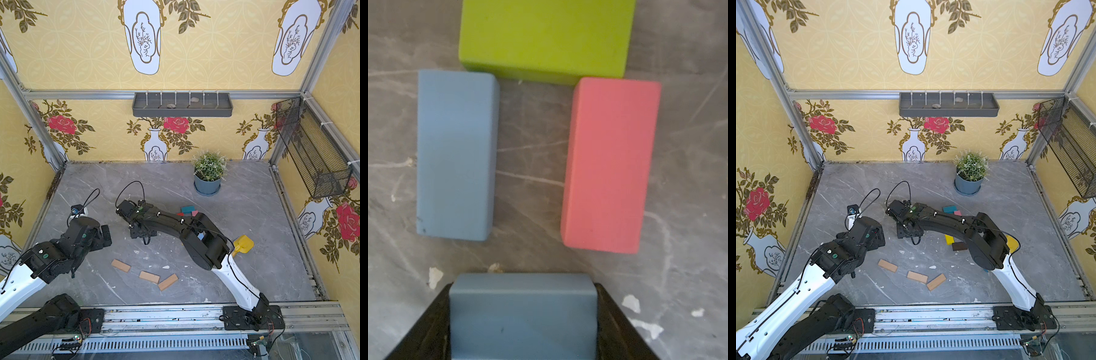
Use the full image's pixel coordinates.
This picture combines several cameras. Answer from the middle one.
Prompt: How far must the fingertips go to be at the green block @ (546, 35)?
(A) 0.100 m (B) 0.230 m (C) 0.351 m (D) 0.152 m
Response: A

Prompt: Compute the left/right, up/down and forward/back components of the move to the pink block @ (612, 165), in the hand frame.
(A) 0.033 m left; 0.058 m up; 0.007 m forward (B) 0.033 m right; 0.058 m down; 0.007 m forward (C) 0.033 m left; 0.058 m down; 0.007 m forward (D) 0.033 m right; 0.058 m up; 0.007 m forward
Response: D

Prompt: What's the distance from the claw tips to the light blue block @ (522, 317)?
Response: 0.017 m.

